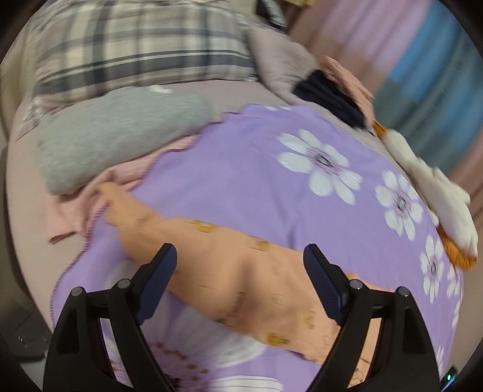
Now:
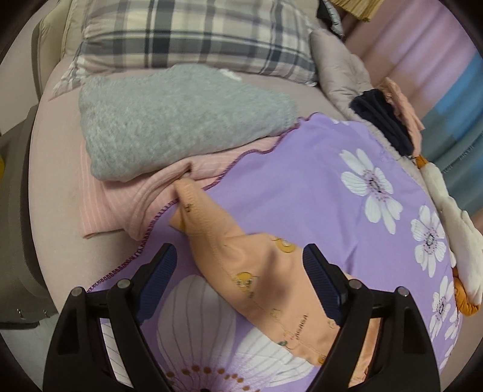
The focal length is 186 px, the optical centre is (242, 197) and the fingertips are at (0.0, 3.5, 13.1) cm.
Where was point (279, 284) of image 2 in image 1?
[204, 263]
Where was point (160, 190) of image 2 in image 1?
[96, 196]
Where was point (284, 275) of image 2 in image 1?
[208, 254]
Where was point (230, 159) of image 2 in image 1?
[147, 162]
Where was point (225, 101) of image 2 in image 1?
[139, 115]
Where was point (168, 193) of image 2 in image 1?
[101, 197]
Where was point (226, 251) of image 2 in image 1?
[146, 236]
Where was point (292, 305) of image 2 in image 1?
[223, 282]
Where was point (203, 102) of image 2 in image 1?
[120, 121]
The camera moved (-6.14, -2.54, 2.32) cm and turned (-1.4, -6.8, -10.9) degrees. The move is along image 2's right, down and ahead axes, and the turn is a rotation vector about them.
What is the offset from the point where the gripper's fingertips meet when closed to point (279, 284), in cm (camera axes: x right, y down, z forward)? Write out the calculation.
In image 1: (204, 263)
Lens distortion: too large to triangulate
Estimated depth ~ 15.0 cm
Right of the camera ~ 3.4 cm
Down from the camera ~ 7.8 cm
Offset = (right, down, depth) - fingertips = (3.4, 7.8, 15.0) - (0.0, 3.5, 13.1) = (3.4, 4.3, 1.9) cm
Between the fingers? no
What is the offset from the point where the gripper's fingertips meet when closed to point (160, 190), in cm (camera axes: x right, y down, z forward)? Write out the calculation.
In image 1: (96, 196)
Lens distortion: too large to triangulate
Estimated depth ~ 14.1 cm
Right of the camera ~ -6.7 cm
Down from the camera ~ -0.5 cm
Offset = (right, down, depth) - fingertips = (-6.7, -0.5, 14.1) - (0.0, 3.5, 13.1) = (-6.7, -4.0, 1.0) cm
Between the fingers? no
